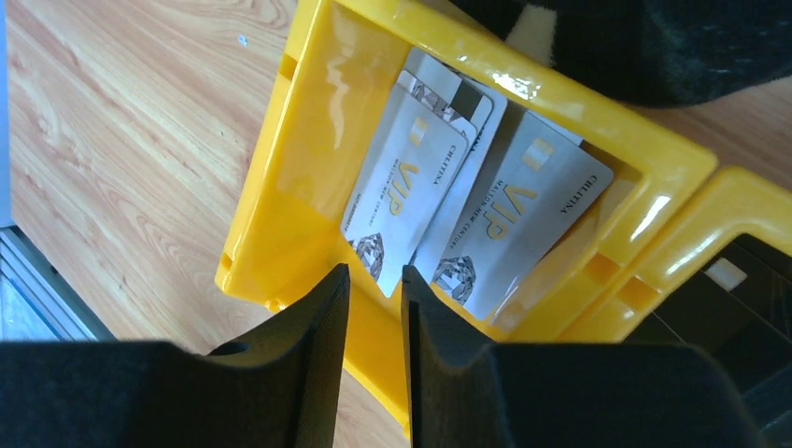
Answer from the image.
<question>Can you tell me which way the gripper should slide sideways to avoid the VIP credit card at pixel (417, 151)?
1: left
2: right</question>
<answer>1</answer>
<question>Relative to the photo, should the VIP credit card be pushed down or up so it arrives at the yellow bin at pixel (353, 36)?
1: down
2: up</question>
<answer>2</answer>
